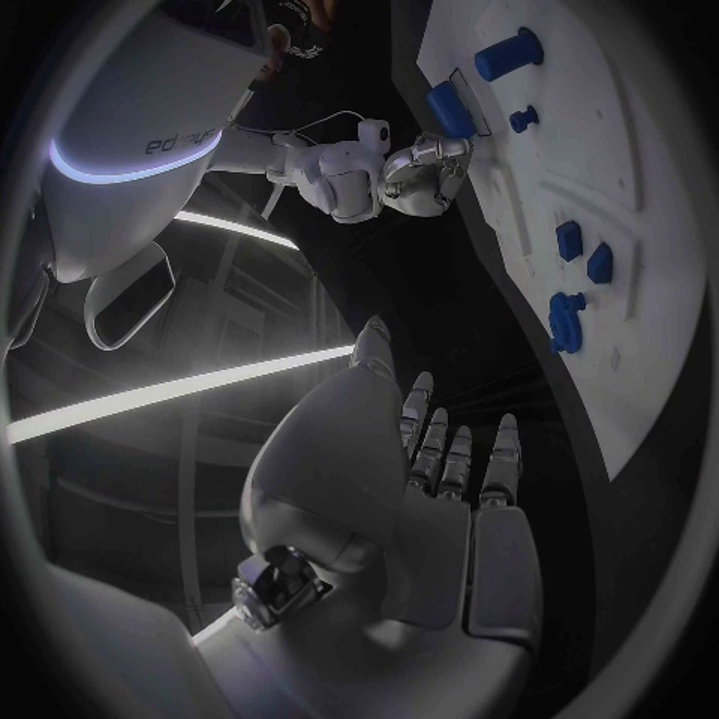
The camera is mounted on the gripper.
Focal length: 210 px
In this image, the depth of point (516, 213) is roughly 17.4 cm.
